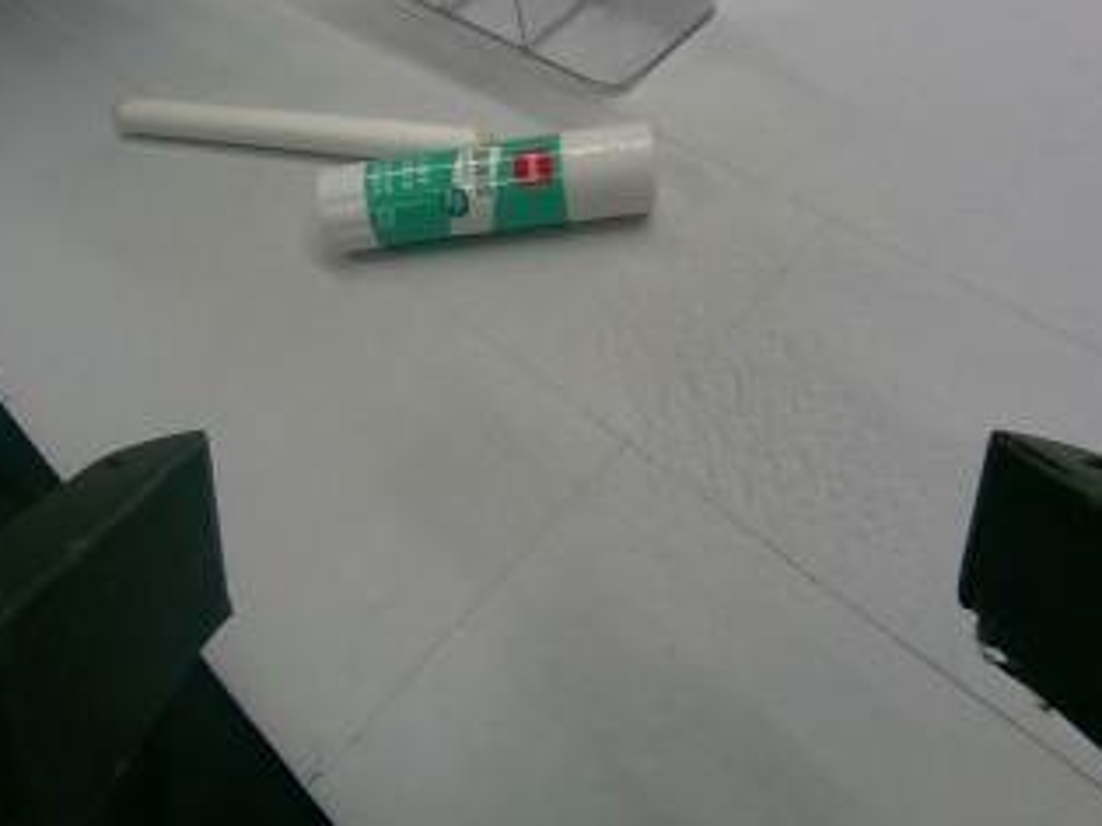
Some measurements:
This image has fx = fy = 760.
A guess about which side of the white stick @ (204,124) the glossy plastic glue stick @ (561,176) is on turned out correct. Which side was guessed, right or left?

right

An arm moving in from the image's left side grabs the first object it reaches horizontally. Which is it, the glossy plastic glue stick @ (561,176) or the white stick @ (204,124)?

the white stick

